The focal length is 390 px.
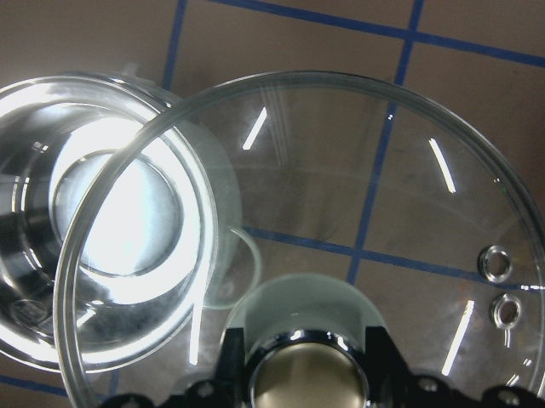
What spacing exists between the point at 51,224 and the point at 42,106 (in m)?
0.140

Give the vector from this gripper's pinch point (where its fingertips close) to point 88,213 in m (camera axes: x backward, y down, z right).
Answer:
(-0.022, -0.054, -0.098)

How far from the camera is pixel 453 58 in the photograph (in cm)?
40.8

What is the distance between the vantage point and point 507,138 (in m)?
0.414

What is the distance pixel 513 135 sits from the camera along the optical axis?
414mm

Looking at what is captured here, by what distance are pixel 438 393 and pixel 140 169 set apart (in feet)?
0.903

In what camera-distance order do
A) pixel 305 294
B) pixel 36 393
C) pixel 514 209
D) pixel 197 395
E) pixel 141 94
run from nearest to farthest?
pixel 197 395 < pixel 305 294 < pixel 514 209 < pixel 141 94 < pixel 36 393

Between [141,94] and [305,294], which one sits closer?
[305,294]

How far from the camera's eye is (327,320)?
0.468ft

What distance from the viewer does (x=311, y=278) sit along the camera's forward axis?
0.521 ft

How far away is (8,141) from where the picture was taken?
32.8 centimetres

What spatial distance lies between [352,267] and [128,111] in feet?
0.884

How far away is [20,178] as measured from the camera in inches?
14.59

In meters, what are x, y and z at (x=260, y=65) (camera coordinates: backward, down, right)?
(-0.416, -0.145, -0.019)

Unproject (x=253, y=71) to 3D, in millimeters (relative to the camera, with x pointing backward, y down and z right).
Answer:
(-417, -138, -26)

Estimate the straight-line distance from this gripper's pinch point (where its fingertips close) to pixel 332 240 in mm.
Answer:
253

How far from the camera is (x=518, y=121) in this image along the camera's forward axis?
1.352ft

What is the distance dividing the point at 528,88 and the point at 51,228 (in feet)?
1.680

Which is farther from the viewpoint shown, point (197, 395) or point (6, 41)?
point (6, 41)

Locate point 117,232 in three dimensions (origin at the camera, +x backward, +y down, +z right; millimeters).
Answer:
(-356, 28, -145)

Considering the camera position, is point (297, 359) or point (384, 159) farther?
point (384, 159)

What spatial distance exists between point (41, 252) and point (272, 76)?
0.335 meters

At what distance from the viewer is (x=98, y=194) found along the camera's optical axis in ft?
0.590

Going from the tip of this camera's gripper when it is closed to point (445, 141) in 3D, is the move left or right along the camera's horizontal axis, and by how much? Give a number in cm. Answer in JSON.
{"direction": "right", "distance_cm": 6.1}

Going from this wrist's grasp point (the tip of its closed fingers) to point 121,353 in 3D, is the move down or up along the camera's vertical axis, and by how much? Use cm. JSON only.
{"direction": "down", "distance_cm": 4.6}

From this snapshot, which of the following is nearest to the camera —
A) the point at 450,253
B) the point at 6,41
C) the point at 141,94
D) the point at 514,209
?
the point at 514,209

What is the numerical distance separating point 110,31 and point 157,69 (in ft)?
0.211
